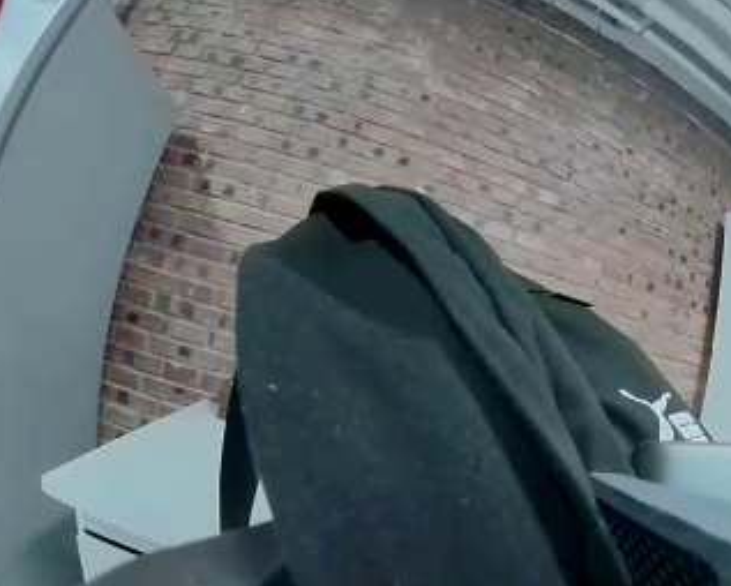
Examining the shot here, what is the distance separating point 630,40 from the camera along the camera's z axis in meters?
1.046

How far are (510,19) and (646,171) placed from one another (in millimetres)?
825

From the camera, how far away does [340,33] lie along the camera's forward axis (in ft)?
3.545

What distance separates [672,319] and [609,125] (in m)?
0.836

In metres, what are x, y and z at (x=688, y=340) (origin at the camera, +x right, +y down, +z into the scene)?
(1.274, 0.189, 0.986)

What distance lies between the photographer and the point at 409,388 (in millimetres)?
91

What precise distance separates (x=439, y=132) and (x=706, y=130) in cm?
138.3

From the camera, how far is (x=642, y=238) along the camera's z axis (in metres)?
1.019

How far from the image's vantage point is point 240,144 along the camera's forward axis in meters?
1.059

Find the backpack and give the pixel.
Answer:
[434,511]

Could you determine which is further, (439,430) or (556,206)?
(556,206)

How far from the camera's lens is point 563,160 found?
104.3 centimetres

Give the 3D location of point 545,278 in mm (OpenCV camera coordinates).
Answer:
(569, -55, 1018)

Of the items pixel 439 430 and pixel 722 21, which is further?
pixel 722 21

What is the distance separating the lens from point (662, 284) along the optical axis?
39.55 inches

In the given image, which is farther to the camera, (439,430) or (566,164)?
(566,164)

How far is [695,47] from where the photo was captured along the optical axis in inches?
32.43

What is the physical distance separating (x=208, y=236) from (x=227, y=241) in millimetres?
59
